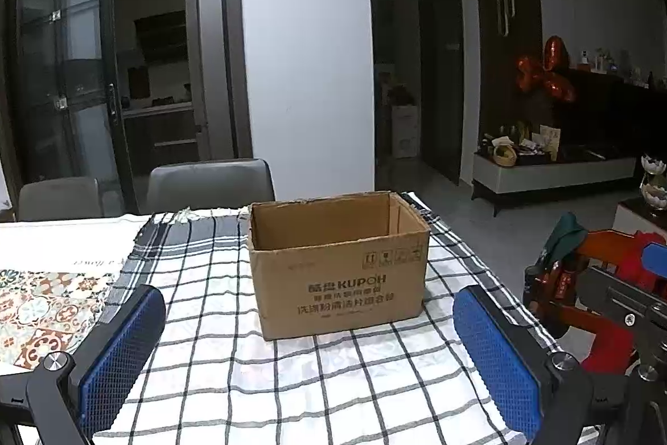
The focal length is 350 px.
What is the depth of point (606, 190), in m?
2.54
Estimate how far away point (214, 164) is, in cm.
97.9
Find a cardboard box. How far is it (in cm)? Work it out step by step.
Location: (339, 262)
Opposite edges: (251, 273), (427, 254)
Size in the image = √((427 - 251)² + (273 - 254)²) = 177 px
True size ≈ 22.8 cm
Depth = focal length × true size / size in the image = 350 × 22.8 / 177 = 45.1 cm
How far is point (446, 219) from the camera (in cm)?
237.4
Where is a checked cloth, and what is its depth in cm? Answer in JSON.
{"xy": [313, 416], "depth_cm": 33.4}
